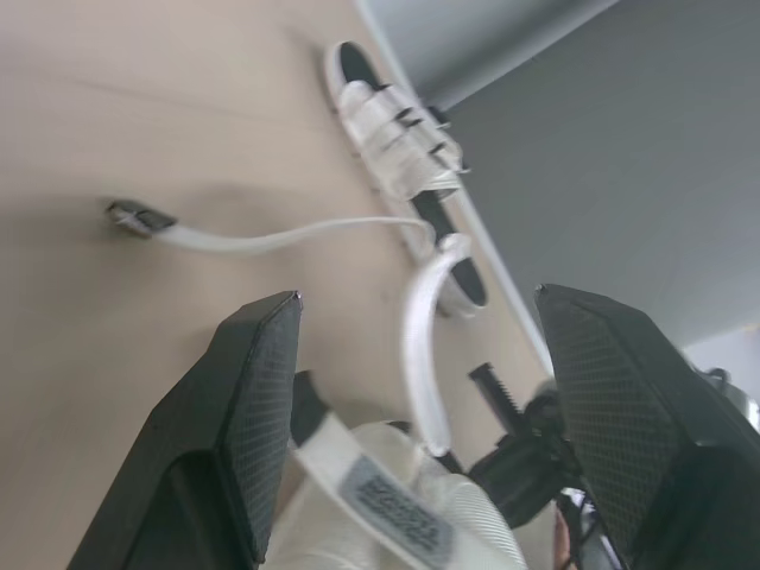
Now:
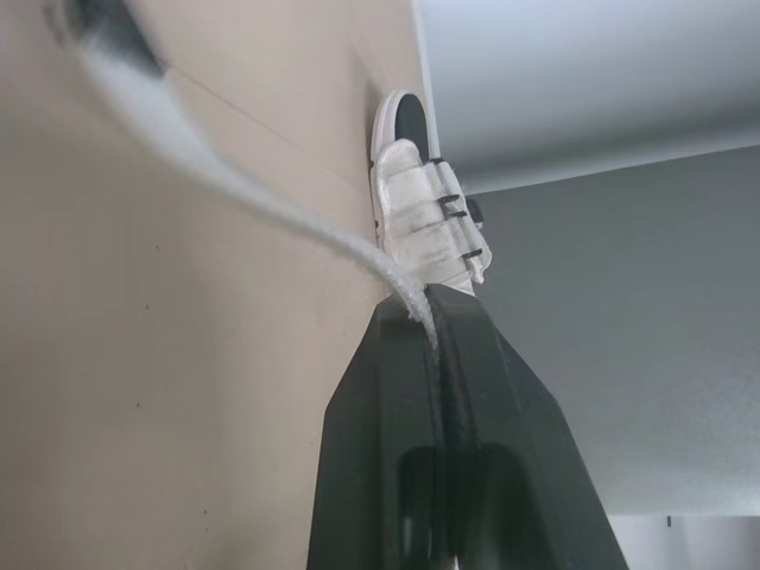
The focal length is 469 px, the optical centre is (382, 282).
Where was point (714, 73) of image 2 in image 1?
out of view
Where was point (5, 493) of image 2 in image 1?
[187, 323]
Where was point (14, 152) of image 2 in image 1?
[122, 184]
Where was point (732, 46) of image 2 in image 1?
out of view
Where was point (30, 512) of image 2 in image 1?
[200, 330]
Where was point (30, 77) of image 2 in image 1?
[110, 148]
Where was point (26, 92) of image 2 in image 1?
[112, 155]
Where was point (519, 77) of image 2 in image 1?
out of view
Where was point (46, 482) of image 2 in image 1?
[201, 320]
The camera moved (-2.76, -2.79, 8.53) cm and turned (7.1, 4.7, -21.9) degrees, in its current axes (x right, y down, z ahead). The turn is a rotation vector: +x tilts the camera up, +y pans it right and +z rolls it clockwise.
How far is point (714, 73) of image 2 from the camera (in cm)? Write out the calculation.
Match in image 1: out of view, so can't triangulate
Depth by eye ~ 88.1 cm
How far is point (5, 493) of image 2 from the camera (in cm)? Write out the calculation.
Match in image 1: (187, 323)
Lens distortion: small
With the camera's turn undone = (187, 323) rotated by (-7.1, -4.7, 21.9) degrees = (126, 296)
Shift in y = 296 - 493 = -197 px
Pixels from centre = 296 - 282 = 14 px
Depth = (focal length * move down - pixels from centre * move ahead) / shift = (469 * (-2.79) - 14 * 8.53) / (-197) = (-1308.51 - 119.42) / (-197) = -1427.93 / (-197) = 7.2 cm
